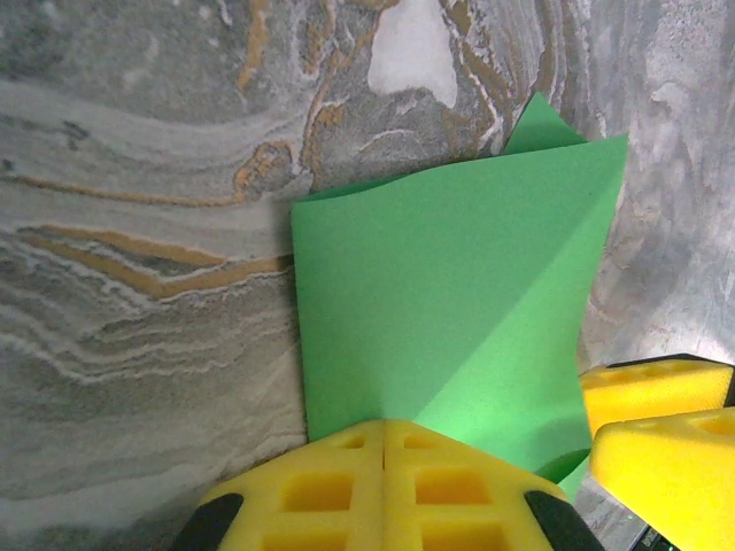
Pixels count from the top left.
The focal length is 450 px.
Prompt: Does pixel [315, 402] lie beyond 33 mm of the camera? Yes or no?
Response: Yes

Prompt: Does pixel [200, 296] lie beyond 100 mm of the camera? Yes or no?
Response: No

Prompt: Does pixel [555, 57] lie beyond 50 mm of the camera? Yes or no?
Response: Yes

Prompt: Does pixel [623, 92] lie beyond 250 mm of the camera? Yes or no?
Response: No

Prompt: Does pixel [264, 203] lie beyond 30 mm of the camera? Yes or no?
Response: Yes

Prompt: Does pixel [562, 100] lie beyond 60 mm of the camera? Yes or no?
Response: Yes

